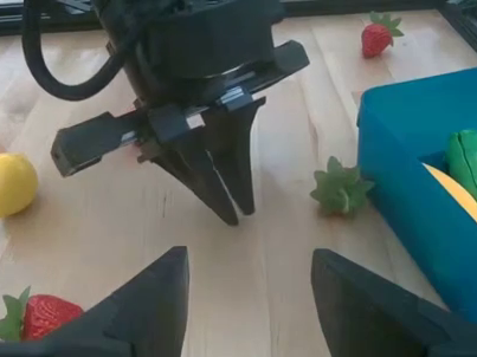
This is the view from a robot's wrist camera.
- What's the left-right separation from the fingertips to the green pepper at (475,163), in cm? Return JSON. Positive means right.
- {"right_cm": 16.8}
- from the fingertips, is the red strawberry at (380,31) under 70 cm away
Return JSON.
- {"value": true}
- Approach-axis distance from fingertips to the green pepper at (475,163), please. Answer in cm. Return JSON.
- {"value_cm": 15.9}
- How far to go forward till I'm level with the lemon at (6,173), in cm? Return JSON.
- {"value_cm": 17.9}
- Lateral offset, tool tip to the lemon at (6,173), in cm? Return JSON. Count right as positive.
- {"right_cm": -16.3}
